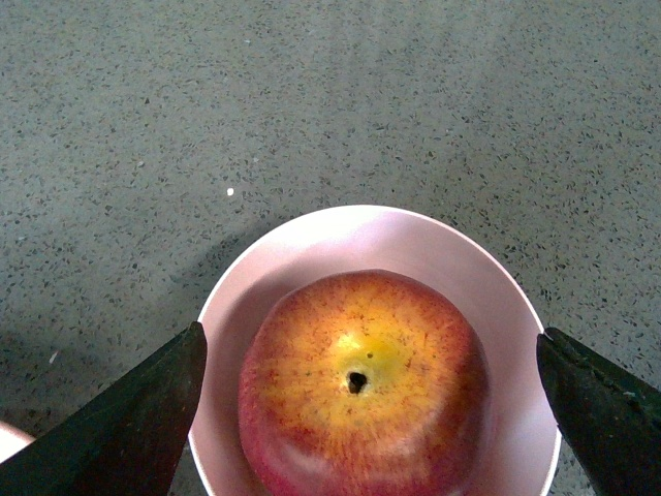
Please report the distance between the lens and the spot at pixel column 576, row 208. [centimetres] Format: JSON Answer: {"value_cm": 21.3}
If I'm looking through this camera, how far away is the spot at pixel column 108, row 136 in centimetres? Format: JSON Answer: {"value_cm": 21.9}
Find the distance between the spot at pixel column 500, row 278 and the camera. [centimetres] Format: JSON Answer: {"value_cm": 14.0}
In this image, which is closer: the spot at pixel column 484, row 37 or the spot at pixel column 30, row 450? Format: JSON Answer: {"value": "spot at pixel column 30, row 450"}
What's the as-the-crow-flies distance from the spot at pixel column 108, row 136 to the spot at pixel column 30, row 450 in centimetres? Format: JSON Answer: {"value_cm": 19.6}
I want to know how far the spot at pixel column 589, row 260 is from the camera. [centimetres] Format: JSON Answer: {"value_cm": 20.0}
